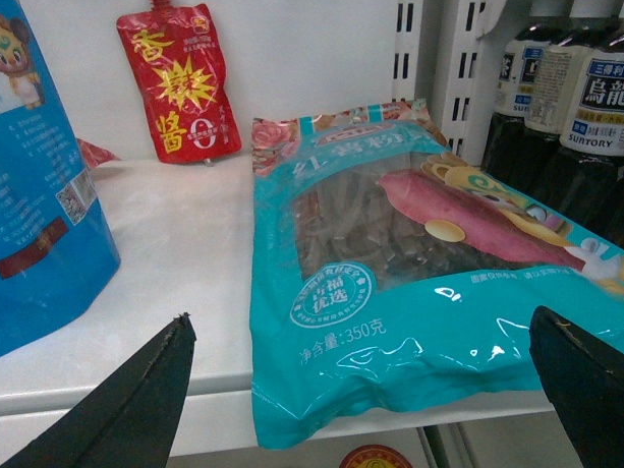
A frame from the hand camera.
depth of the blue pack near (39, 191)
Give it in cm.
Its depth is about 21.0cm.
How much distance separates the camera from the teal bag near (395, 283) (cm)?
It's 18.9cm away.
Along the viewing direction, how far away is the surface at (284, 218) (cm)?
28.2cm, roughly.
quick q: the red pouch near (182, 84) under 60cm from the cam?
Yes
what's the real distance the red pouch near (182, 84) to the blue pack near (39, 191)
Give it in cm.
About 24.6cm.
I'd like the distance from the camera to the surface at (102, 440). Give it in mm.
The camera is 63mm from the surface at (102, 440).
